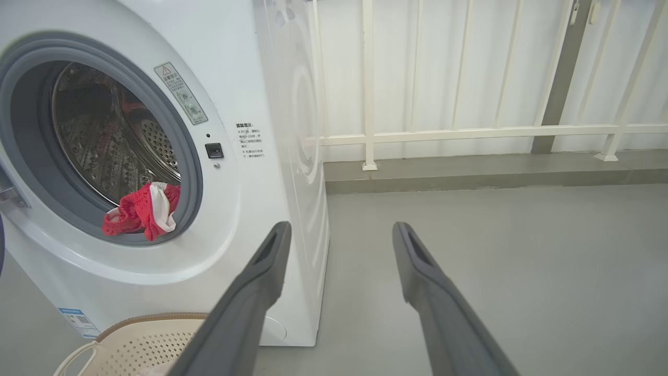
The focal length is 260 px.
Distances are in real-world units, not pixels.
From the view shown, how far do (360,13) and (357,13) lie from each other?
1.3 cm

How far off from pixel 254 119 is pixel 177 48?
11.6cm

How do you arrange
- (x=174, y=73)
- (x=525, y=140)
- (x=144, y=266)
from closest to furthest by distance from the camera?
(x=174, y=73) < (x=144, y=266) < (x=525, y=140)

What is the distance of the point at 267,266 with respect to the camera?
0.082 meters

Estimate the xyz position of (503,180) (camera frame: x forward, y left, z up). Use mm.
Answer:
(1184, -802, 135)

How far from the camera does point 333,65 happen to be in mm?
1212

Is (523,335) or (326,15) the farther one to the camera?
(326,15)

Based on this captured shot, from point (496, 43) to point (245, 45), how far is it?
1.311m

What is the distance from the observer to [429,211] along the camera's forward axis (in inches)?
42.53

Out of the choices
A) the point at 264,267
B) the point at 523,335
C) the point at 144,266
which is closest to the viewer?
the point at 264,267

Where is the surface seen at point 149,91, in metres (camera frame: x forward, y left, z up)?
(0.338, 0.246, 0.158)

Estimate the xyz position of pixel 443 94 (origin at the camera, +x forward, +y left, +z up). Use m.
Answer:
(1.253, -0.549, 0.565)

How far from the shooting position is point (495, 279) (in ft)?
2.406

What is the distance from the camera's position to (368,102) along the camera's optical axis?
1.185 meters

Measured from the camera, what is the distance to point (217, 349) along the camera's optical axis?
0.191ft

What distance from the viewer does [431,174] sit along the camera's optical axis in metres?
1.237

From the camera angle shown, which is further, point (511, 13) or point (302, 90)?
point (511, 13)

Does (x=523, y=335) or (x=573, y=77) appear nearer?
(x=523, y=335)

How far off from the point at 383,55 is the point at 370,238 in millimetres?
871

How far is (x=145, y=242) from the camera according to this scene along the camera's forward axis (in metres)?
0.470

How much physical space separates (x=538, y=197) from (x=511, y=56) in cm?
61.1

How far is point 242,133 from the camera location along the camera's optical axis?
341 millimetres

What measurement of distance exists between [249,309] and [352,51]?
134.6cm
